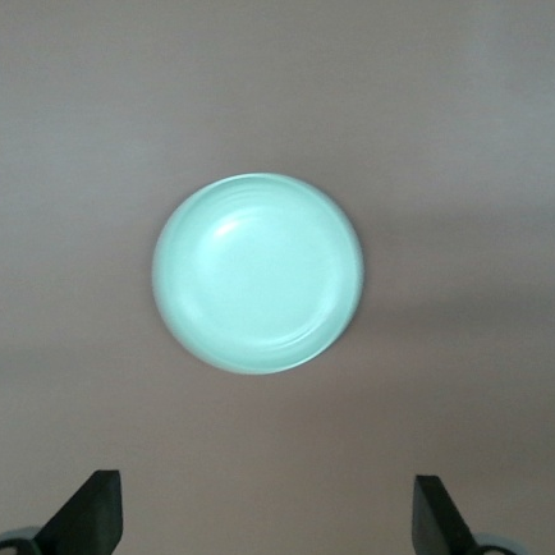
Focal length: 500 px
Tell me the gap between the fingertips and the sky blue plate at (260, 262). My estimate: 361 millimeters.
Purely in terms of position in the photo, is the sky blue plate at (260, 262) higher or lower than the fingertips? In the photo, the sky blue plate at (260, 262) appears higher than the fingertips.
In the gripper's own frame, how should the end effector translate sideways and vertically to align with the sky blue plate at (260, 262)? Move 30 millimeters to the left and 82 millimeters up.
